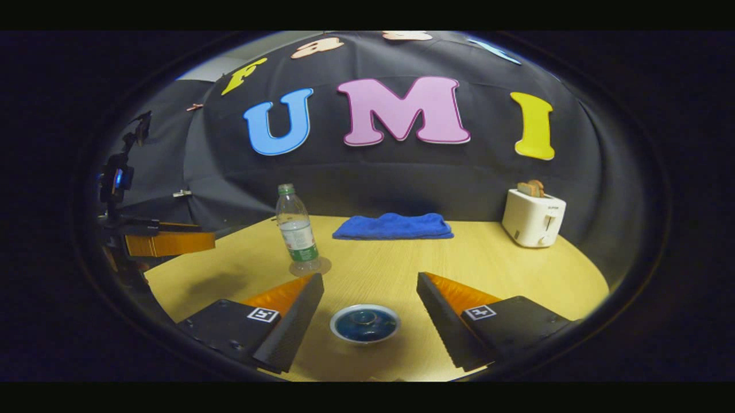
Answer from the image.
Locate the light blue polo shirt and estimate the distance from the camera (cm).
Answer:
not in frame
Point to the folded blue towel.
Answer:
(x=394, y=226)
